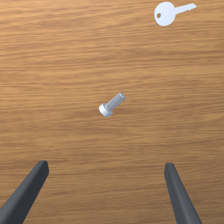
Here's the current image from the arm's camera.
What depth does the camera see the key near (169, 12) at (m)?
The camera is 0.152 m from the key near (169, 12).

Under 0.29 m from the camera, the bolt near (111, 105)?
yes

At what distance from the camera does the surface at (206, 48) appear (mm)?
Approximately 165 mm.

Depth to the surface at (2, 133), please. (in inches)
Roughly 8.6 in.

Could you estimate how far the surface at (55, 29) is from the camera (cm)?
The depth is 16.6 cm.

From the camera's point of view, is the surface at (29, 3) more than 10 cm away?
yes

